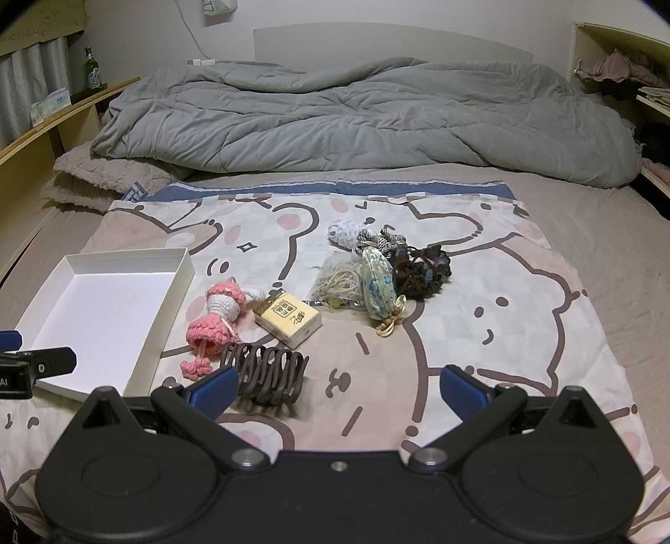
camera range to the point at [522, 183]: 68.8 centimetres
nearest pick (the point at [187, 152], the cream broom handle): No cream broom handle visible
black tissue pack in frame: No
